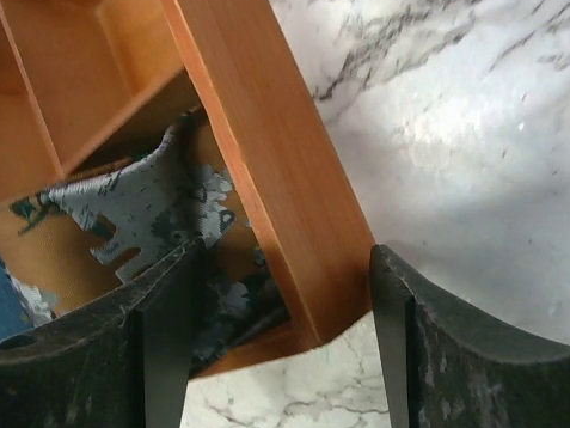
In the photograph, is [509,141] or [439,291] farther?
[509,141]

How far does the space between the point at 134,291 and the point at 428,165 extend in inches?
3.71

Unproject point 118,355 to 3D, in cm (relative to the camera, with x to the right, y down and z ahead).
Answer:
(-2.8, 2.4, 8.2)

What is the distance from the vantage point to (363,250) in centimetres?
14.3

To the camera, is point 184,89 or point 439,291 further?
point 184,89

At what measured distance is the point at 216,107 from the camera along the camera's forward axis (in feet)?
0.38

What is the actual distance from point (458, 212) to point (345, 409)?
0.09m

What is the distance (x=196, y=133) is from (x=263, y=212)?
0.159 ft

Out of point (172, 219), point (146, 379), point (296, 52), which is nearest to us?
point (146, 379)

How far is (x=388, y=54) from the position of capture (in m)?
0.15

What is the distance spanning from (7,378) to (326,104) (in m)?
0.13

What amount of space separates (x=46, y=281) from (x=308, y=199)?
0.08m

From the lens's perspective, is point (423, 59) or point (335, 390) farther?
point (335, 390)

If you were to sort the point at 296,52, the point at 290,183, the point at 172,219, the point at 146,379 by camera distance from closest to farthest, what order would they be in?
1. the point at 146,379
2. the point at 290,183
3. the point at 172,219
4. the point at 296,52

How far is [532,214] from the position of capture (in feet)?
0.43

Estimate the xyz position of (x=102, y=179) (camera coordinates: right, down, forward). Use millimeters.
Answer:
(-55, -10, 143)

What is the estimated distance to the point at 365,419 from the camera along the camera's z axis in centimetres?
18.0

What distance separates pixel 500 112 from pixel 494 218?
0.102 feet

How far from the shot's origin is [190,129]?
0.15m

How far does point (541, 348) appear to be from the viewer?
0.07 metres

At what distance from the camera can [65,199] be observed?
0.14 metres

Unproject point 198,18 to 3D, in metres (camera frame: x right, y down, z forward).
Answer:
(-0.023, -0.051, 0.122)

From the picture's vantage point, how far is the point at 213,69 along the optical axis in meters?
0.12
